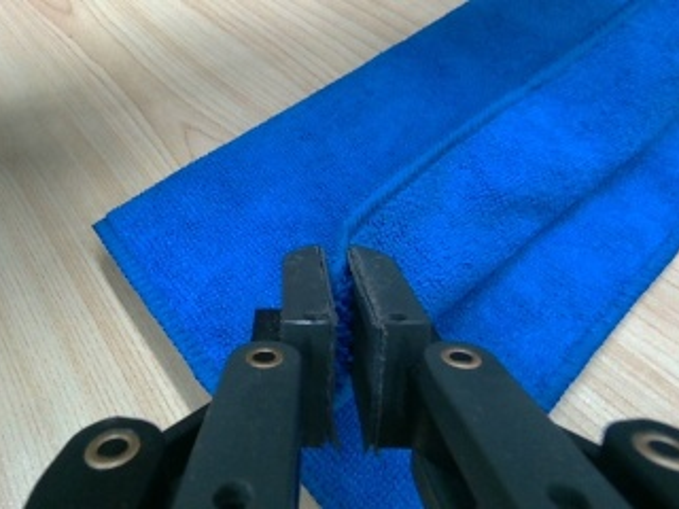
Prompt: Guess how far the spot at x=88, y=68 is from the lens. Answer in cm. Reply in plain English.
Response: The camera is separated from the spot at x=88, y=68 by 23.5 centimetres.

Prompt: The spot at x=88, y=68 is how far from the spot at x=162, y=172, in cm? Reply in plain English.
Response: The distance from the spot at x=162, y=172 to the spot at x=88, y=68 is 9.7 centimetres.

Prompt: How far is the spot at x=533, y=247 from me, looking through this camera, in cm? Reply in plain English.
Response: Measured from the camera, the spot at x=533, y=247 is 16.2 centimetres away.

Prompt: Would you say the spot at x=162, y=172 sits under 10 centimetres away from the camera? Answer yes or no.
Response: no

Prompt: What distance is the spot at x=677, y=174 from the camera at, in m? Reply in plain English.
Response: The distance between the lens and the spot at x=677, y=174 is 0.185 metres.

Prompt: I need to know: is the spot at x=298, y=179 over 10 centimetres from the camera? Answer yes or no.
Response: yes

